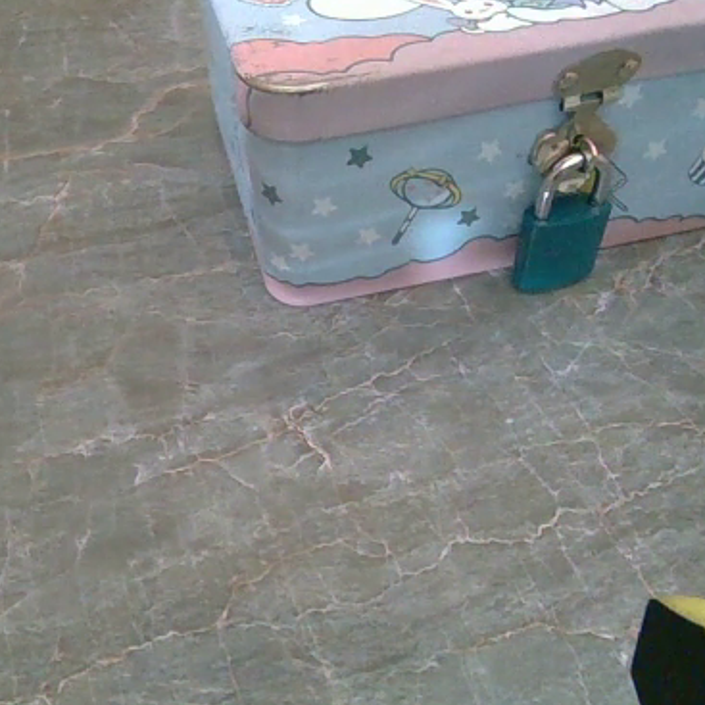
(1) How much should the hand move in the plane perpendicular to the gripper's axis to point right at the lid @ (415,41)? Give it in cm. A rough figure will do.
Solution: Right: 4cm, up: 6cm
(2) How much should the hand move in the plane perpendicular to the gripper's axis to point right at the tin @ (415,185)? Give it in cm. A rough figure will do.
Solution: Right: 4cm, up: 3cm
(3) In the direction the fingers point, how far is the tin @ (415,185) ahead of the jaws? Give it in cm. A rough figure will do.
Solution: 13cm
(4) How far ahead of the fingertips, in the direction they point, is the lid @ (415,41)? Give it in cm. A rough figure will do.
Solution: 13cm
